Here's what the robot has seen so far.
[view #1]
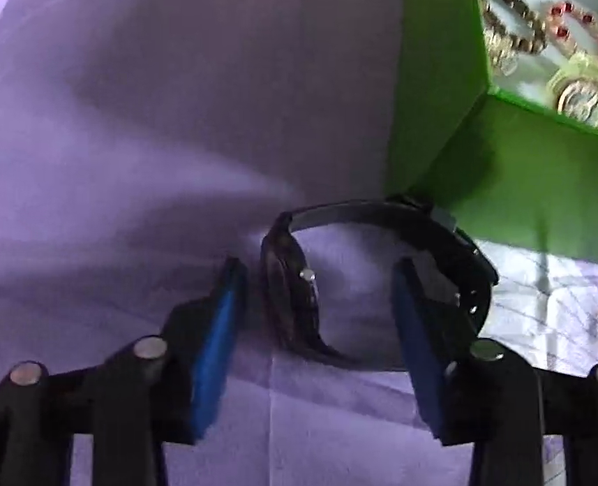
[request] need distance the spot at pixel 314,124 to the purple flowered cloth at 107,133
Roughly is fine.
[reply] 8cm
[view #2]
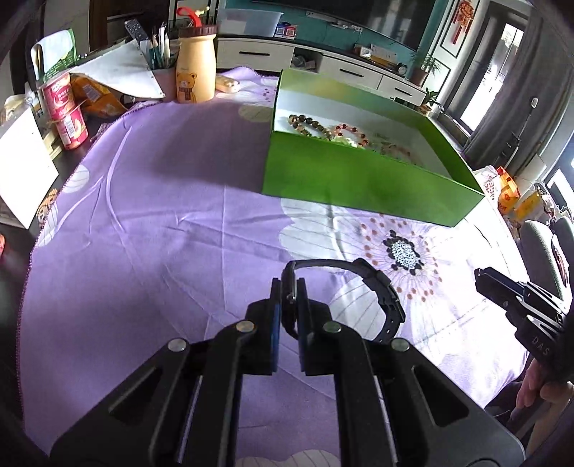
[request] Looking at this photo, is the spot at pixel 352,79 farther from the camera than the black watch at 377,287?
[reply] yes
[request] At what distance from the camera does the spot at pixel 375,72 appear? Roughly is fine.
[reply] 150cm
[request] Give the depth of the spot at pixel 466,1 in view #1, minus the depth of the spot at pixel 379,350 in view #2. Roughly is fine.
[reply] 3cm
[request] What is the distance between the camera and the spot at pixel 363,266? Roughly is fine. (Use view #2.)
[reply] 13cm
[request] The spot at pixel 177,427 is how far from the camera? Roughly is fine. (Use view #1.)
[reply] 7cm
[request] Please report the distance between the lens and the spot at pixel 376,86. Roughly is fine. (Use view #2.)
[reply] 162cm
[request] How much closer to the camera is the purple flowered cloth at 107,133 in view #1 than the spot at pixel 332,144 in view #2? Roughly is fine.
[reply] 2cm
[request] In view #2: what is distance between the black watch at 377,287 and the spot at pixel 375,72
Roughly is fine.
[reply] 212cm
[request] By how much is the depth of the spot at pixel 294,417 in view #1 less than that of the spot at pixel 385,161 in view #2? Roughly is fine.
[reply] 5cm
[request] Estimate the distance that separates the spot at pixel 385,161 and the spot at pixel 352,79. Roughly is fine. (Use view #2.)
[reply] 193cm
